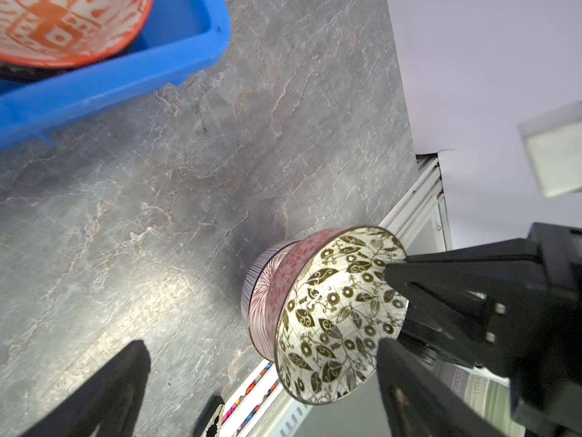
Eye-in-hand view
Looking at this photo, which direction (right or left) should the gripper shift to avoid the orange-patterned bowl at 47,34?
right

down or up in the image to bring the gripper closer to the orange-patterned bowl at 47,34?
up

